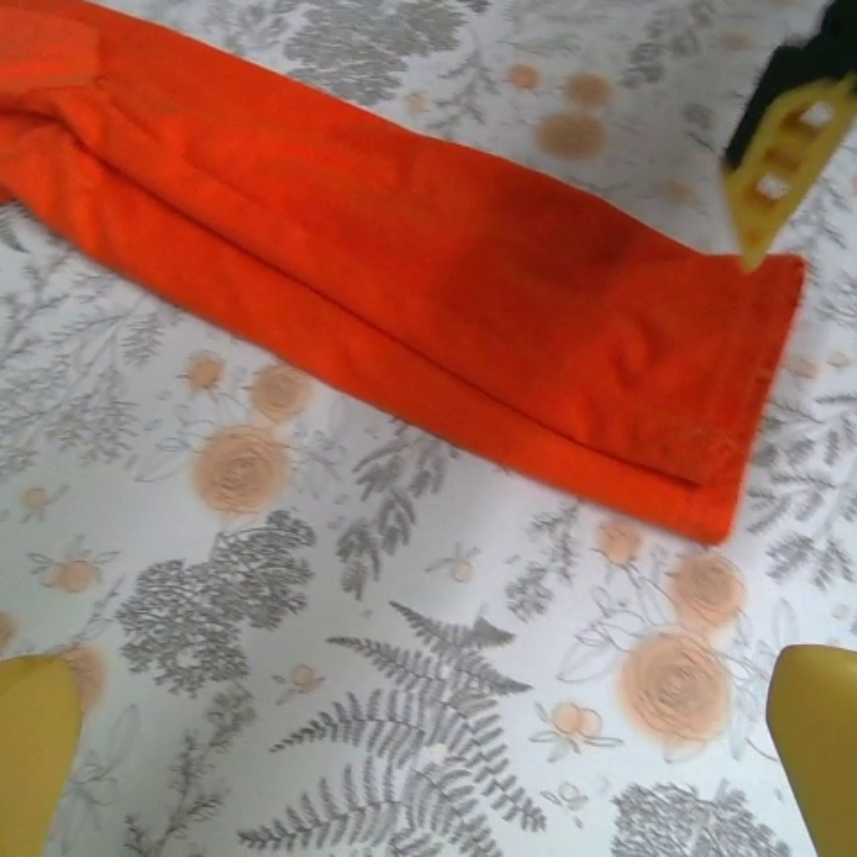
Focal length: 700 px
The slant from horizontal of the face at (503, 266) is 5°.
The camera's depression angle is 63°.
